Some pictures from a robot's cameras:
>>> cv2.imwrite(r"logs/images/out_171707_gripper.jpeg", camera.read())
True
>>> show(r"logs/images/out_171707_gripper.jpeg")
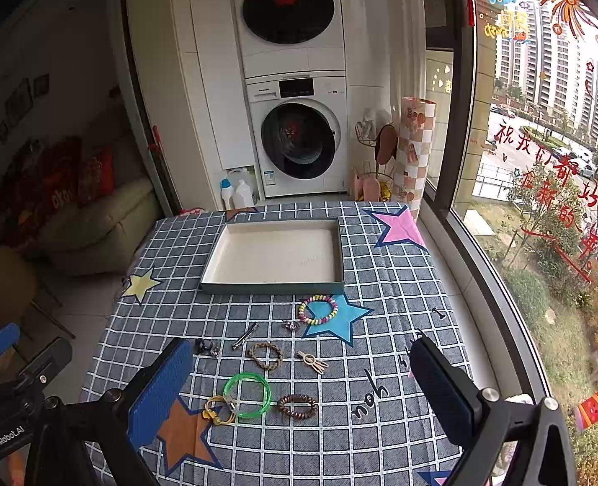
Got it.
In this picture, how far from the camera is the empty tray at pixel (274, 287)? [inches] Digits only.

19.1

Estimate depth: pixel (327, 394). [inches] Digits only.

13.4

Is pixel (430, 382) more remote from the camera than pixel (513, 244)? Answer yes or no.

No.

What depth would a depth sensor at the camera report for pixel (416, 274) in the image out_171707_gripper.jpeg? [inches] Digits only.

20.1

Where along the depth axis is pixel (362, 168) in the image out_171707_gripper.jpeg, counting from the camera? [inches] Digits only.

66.4

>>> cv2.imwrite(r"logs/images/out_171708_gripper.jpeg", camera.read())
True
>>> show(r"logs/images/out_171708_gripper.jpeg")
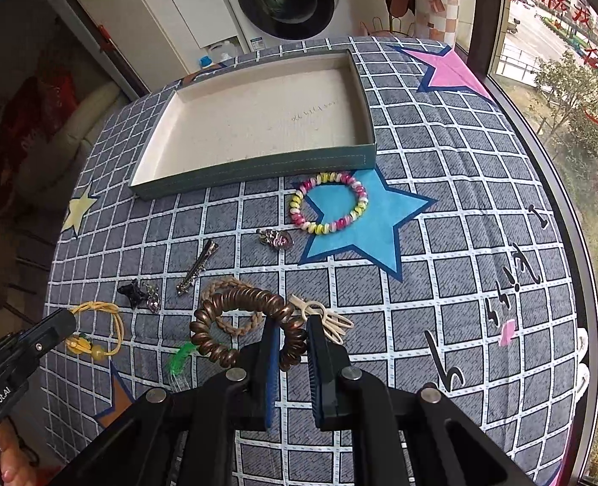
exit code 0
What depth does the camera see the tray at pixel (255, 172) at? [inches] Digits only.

10.2

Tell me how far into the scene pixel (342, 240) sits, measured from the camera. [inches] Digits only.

8.9

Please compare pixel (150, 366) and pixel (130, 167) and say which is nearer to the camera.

pixel (150, 366)

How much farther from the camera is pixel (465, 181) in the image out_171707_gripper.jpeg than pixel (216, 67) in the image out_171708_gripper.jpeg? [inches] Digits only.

29.8

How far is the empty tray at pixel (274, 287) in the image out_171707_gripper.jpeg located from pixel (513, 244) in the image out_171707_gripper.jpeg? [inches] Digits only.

42.4

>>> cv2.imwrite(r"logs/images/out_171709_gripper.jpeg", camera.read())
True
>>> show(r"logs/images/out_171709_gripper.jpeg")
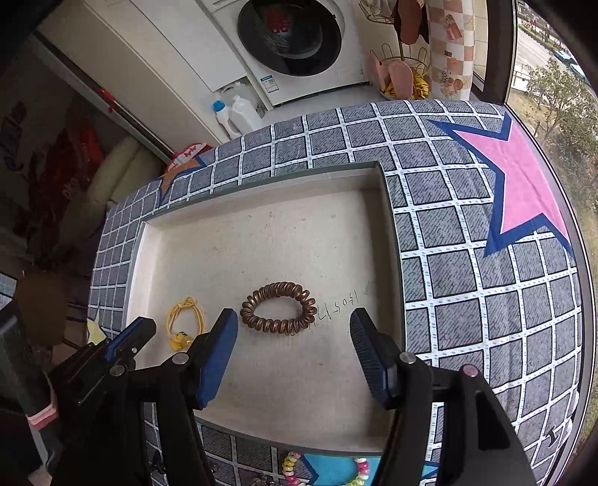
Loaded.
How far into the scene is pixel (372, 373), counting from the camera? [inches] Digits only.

3.1

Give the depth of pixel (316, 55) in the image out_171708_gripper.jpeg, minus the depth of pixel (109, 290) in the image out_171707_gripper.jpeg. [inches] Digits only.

-39.4

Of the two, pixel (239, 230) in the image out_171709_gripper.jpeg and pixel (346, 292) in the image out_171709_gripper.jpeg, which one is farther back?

pixel (239, 230) in the image out_171709_gripper.jpeg

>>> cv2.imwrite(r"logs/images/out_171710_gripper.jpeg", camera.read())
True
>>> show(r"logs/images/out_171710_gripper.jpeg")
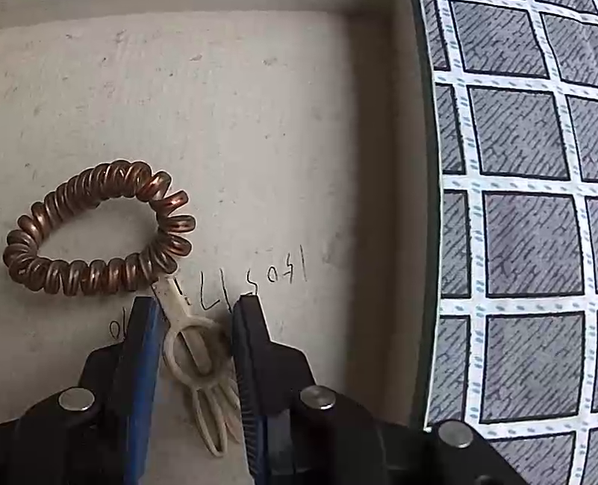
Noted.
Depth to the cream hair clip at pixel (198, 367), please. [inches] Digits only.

5.0

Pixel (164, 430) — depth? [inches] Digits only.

5.0

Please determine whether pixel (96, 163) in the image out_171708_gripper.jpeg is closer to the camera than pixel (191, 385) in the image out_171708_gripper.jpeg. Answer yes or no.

No.

